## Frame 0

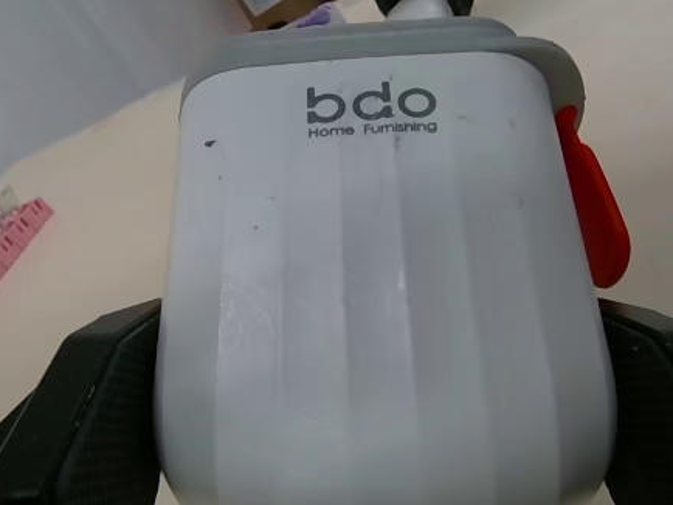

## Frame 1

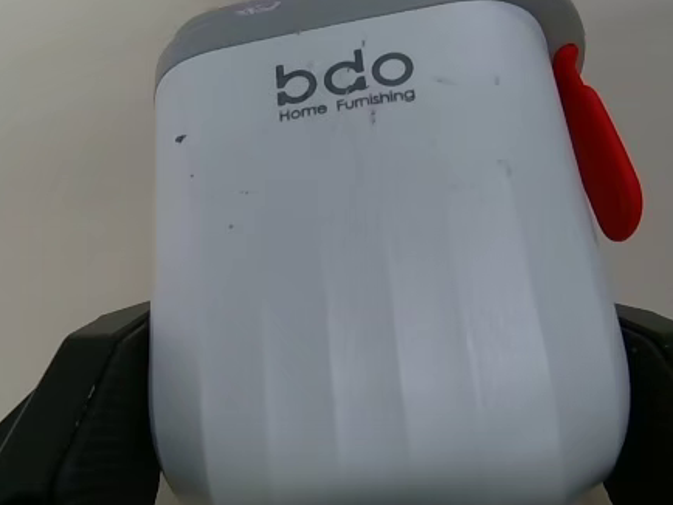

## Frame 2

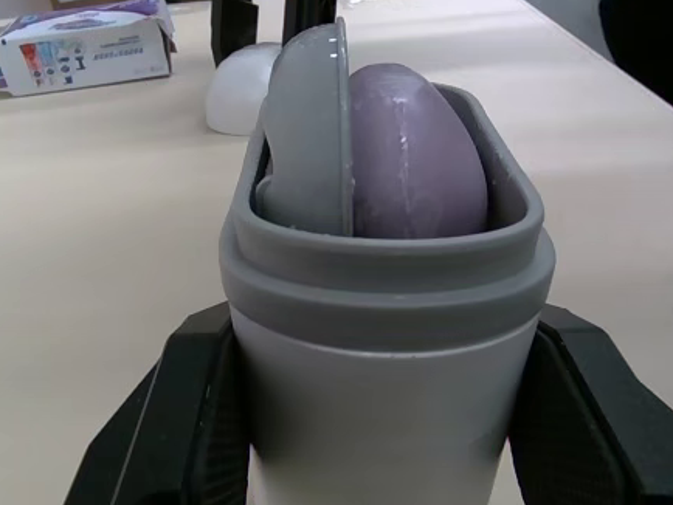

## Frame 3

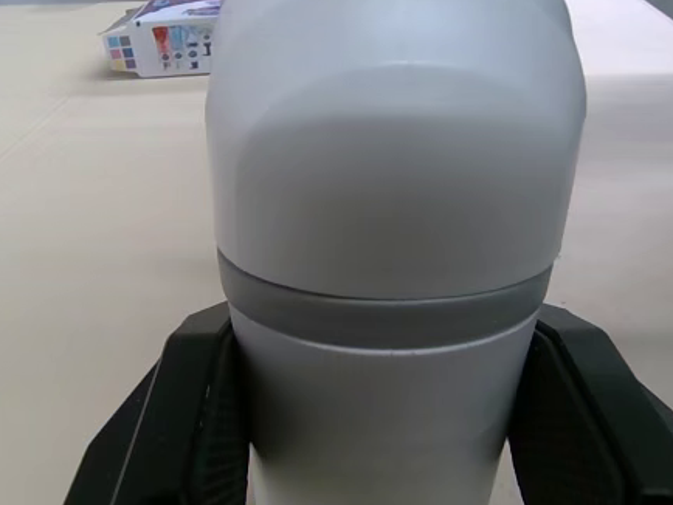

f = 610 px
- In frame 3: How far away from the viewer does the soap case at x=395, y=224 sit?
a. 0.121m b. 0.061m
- b.
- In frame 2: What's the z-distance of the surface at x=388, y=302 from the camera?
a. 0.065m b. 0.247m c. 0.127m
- a.
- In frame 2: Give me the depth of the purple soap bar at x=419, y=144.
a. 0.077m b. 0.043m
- a.
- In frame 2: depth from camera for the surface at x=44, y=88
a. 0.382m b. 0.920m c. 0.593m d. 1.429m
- a.
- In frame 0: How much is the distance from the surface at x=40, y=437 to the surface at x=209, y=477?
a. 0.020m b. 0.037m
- a.
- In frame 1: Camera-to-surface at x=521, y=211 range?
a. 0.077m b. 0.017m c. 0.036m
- a.
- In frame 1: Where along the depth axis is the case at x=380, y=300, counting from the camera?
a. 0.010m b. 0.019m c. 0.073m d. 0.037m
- c.
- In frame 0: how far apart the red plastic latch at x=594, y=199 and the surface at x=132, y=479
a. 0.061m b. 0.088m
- b.
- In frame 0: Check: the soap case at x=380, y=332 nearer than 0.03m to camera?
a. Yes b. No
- b.
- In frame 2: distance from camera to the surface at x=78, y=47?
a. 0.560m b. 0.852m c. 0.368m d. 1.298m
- c.
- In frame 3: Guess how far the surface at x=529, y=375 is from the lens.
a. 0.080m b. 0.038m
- a.
